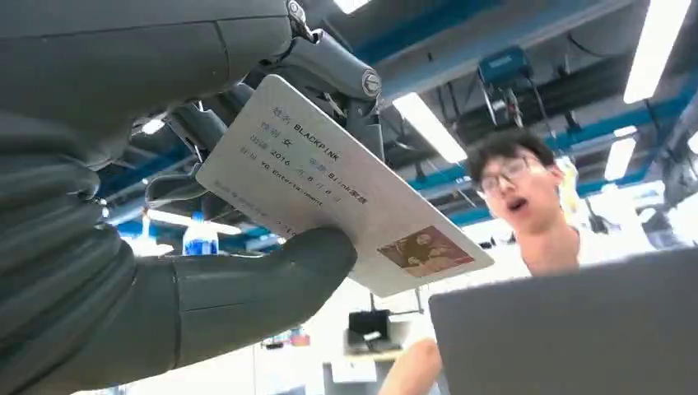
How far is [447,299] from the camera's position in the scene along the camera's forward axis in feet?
0.86

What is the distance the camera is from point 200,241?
0.66 metres

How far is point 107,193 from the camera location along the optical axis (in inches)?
134.51
